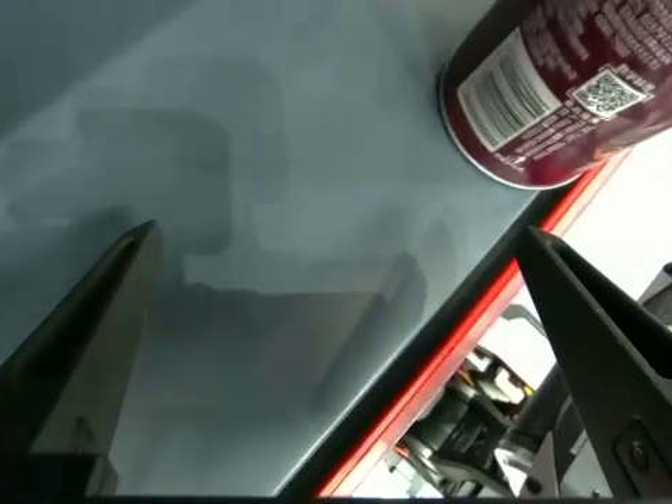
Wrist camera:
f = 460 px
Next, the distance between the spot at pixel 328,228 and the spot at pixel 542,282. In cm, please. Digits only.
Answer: 6.4
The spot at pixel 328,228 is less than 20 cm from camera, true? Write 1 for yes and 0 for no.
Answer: 1
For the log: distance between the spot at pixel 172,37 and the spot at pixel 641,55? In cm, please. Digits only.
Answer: 13.4
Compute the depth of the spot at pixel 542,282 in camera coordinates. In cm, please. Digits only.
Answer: 11.7
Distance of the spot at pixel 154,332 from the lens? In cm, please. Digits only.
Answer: 13.1
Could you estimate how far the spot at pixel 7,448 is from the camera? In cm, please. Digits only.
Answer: 6.2
